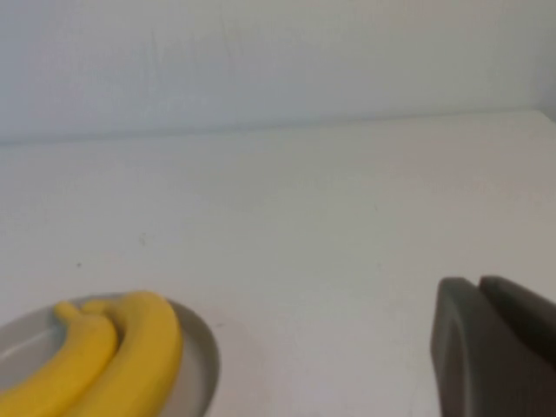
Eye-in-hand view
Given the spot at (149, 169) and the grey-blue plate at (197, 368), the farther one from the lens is the spot at (149, 169).
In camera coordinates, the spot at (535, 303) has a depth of 10.1 cm.
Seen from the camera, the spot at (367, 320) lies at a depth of 37.5 cm.
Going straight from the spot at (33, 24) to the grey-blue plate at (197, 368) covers 45.2 cm.
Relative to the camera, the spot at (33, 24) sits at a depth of 58.7 cm.
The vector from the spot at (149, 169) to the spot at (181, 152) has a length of 5.8 cm.
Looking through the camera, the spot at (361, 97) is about 68.2 cm away.
